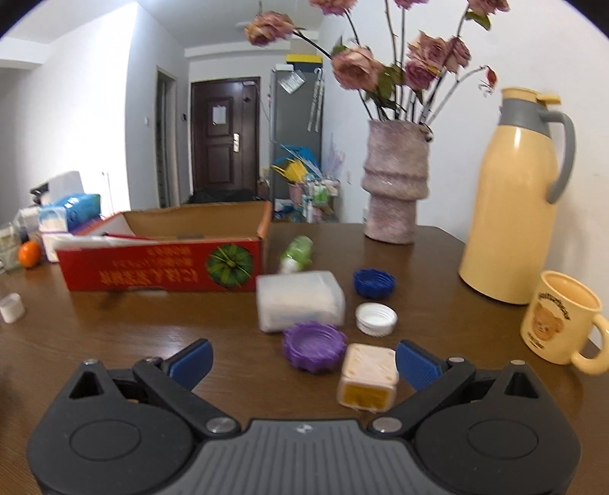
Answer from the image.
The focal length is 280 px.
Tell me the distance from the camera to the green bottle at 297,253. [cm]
39.7 centimeters

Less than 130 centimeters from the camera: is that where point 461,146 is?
yes

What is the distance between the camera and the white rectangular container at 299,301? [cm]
26.8 centimeters

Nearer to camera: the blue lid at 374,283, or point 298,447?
point 298,447

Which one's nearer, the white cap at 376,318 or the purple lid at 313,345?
the purple lid

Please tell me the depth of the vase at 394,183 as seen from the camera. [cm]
46.8 centimeters

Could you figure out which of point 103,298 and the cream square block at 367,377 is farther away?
point 103,298

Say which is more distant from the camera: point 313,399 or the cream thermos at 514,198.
the cream thermos at 514,198

